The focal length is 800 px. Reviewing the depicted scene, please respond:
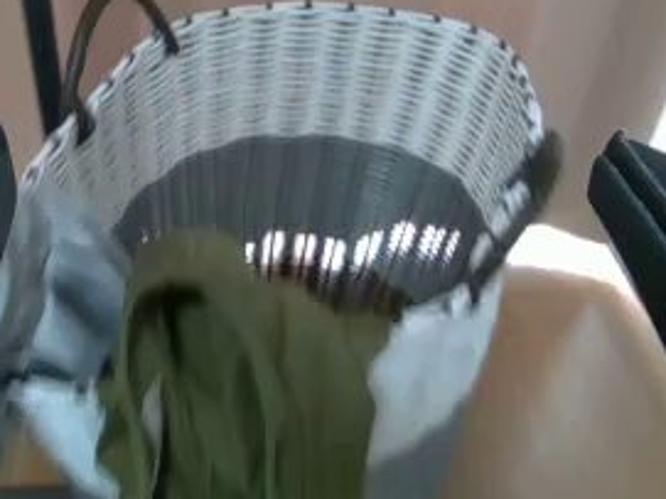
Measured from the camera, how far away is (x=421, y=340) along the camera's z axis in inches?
16.91

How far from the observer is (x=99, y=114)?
0.555 metres

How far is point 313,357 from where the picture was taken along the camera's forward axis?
0.401 m

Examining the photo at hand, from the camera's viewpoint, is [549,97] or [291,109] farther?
[549,97]

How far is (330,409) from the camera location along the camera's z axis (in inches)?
16.01

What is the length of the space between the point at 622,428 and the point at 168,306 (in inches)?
26.42

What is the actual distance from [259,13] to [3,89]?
14.34 inches

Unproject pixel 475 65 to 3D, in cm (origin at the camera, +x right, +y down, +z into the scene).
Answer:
(12.6, -16.5, 72.2)

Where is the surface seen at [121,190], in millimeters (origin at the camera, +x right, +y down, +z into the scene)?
(-170, -47, 628)

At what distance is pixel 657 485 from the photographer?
0.874 m

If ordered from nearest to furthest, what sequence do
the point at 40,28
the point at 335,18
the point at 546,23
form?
the point at 40,28, the point at 335,18, the point at 546,23

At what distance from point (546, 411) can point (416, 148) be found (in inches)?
13.80

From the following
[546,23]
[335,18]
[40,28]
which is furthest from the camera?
[546,23]

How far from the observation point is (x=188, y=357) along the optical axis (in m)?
0.408

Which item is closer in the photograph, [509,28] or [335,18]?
[335,18]

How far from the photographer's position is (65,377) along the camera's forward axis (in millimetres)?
414

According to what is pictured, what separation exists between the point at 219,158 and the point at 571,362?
492 millimetres

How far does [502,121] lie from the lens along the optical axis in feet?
2.260

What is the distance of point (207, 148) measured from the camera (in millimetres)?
737

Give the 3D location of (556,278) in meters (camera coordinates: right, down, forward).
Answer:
(0.285, 0.037, 1.070)

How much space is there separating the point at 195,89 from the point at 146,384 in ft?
1.126

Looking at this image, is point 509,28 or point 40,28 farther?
point 509,28

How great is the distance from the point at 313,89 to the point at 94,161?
10.07 inches
